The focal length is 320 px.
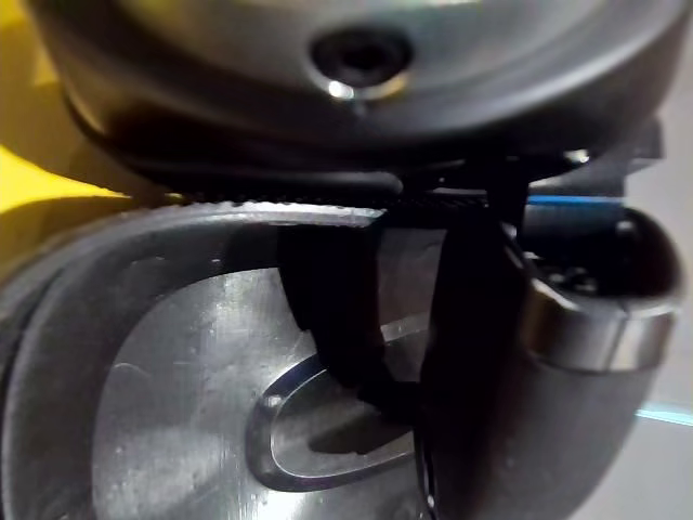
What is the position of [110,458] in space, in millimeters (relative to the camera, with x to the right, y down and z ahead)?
(-76, 55, 97)

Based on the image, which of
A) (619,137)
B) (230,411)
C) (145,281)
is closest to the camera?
(619,137)

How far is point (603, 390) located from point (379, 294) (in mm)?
64

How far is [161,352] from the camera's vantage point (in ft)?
0.322

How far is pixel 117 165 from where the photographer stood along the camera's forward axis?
6.3 centimetres

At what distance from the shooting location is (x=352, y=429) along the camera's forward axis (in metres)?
0.128

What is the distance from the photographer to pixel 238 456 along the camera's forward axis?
118 millimetres

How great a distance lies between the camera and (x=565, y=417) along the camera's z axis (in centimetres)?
5.0

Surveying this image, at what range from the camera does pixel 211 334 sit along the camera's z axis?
102 millimetres

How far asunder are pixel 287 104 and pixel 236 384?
9.4cm

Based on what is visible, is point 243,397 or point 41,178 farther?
point 243,397

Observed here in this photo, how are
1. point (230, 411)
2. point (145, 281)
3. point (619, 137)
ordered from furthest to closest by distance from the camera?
1. point (230, 411)
2. point (145, 281)
3. point (619, 137)

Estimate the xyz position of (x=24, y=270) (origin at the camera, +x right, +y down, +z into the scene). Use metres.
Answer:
(-0.064, -0.001, 0.060)

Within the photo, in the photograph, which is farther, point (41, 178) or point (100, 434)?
point (100, 434)

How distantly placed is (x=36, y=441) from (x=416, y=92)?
0.116 m

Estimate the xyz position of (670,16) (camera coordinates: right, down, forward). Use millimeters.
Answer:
(67, -57, 68)

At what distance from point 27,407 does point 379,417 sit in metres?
0.102

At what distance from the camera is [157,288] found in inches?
3.41

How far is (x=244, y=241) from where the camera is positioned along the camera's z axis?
0.285 ft

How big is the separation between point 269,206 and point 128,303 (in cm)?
5.0

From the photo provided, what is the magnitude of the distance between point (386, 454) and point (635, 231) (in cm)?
11.9

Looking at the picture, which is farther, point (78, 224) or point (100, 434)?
point (100, 434)

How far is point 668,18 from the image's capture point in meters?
0.065
